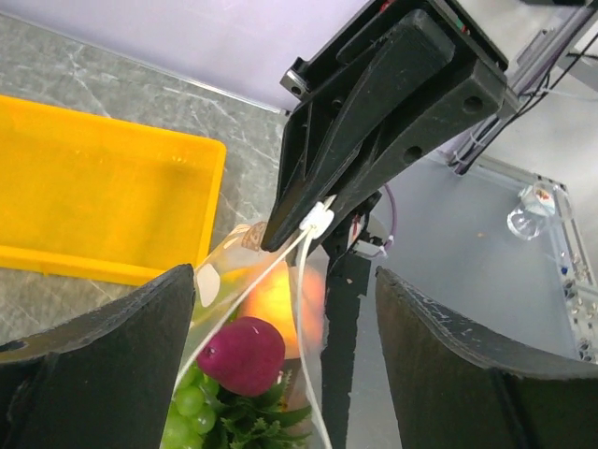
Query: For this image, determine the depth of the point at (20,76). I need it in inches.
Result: 26.6 in
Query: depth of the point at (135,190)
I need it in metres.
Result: 0.606 m
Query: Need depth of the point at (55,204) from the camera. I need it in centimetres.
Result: 55.7 cm
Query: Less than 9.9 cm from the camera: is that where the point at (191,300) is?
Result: no
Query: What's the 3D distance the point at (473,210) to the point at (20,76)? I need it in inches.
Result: 33.7 in
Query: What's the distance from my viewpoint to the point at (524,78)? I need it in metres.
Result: 0.696 m
